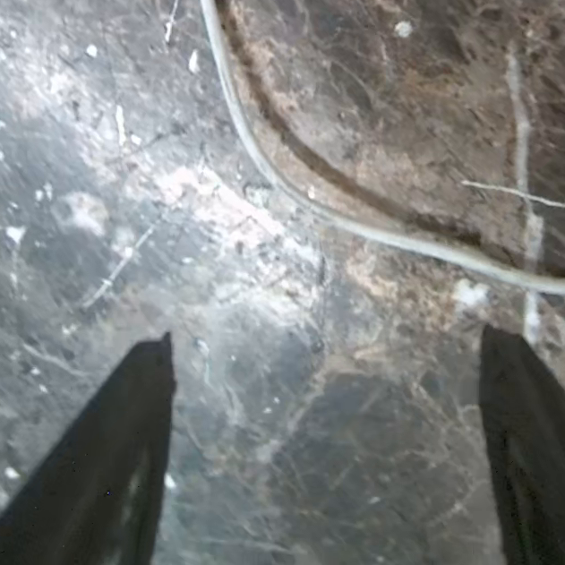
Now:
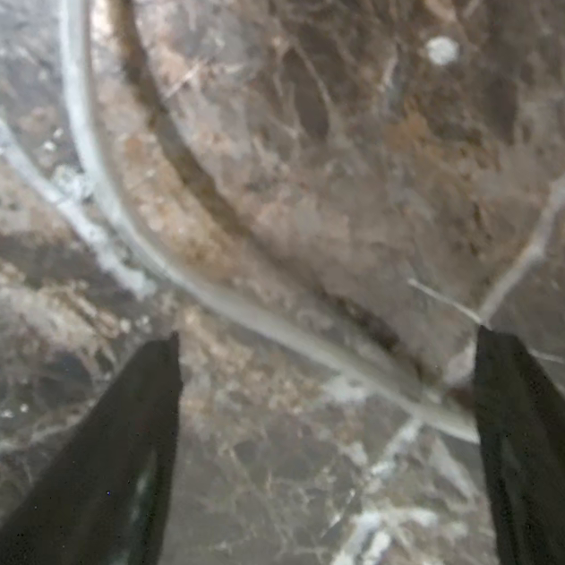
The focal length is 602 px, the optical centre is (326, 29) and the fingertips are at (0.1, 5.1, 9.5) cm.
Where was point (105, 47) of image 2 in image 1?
[249, 105]
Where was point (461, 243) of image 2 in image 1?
[478, 140]
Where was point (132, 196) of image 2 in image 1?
[289, 191]
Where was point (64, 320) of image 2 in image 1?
[279, 304]
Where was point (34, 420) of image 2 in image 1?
[285, 408]
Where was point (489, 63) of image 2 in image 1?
[429, 24]
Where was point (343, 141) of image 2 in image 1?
[381, 104]
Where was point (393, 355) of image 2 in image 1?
[484, 248]
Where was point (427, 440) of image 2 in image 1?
[549, 317]
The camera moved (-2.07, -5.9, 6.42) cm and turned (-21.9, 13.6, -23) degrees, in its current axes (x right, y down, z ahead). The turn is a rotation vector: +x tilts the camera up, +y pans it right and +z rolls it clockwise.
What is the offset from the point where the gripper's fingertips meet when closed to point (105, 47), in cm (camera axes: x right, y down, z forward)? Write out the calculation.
Match in image 1: (249, 105)
Lens distortion: small
Without the rotation = (249, 105) rotated by (21.9, -13.6, 23) degrees = (115, -198)
Disparity in y = -198 - 47 = -245 px
Pixels from centre = -198 - 29 = -227 px
Depth = (focal length * move down - pixels from centre * move ahead) / disparity = (602 * (-5.9) - (-227) * 6.42) / (-245) = (-3551.8 - (-1457.34)) / (-245) = -2094.46 / (-245) = 8.5 cm
Right of the camera = (x - centre x) * depth / focal length = (105 - 326) * 8.5 / 602 = -3.1 cm
Down from the camera = (y - centre y) * depth / focal length = (47 - 29) * 8.5 / 602 = 0.3 cm
Offset = (right, down, depth) - fingertips = (-3.1, 0.3, 8.5) - (0.1, 5.1, 9.5) = (-3.2, -4.8, -1.0) cm
Between the fingers? no
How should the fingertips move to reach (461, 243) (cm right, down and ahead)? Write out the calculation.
Match in image 1: (478, 140)
Lens distortion: small
Without the rotation = (478, 140) rotated by (21.9, -13.6, 23) degrees = (326, -67)
Disparity in y = -67 - 243 = -310 px
Pixels from centre = -67 - 29 = -96 px
Depth = (focal length * move down - pixels from centre * move ahead) / disparity = (602 * (-5.9) - (-96) * 6.42) / (-310) = (-3551.8 - (-616.32)) / (-310) = -2935.48 / (-310) = 9.5 cm
Right of the camera ≈ 2.1 cm
Down from the camera ≈ 3.1 cm
Offset = (right, down, depth) - fingertips = (2.1, 3.1, 9.5) - (0.1, 5.1, 9.5) = (2.0, -2.0, 0.0) cm
Between the fingers? maybe
